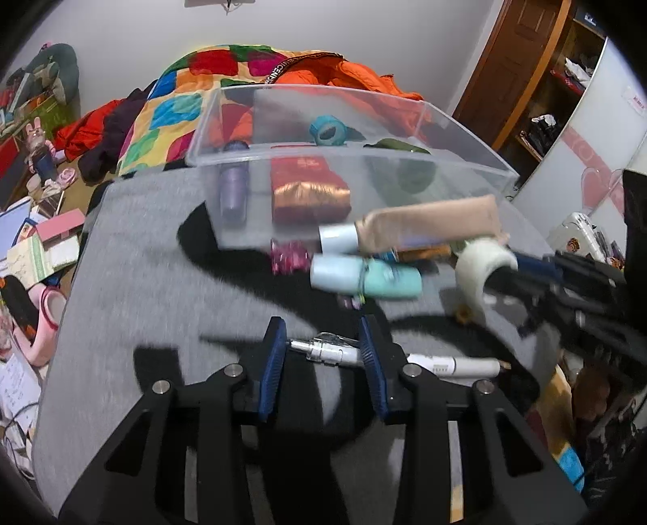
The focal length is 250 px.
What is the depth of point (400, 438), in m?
0.099
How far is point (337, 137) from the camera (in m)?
0.255
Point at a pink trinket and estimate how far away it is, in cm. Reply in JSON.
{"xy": [288, 258], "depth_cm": 15.3}
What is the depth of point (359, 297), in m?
0.145
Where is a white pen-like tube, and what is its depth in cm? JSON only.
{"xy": [441, 365], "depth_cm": 11.9}
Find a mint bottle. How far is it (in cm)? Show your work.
Pixel: (364, 277)
Opposite edges: (364, 295), (368, 258)
Size in pixels = √((368 - 364)² + (295 - 258)²) = 37 px
Real size ≈ 2.3 cm
Depth = focal length × real size / size in pixels = 250 × 2.3 / 37 = 15.5 cm
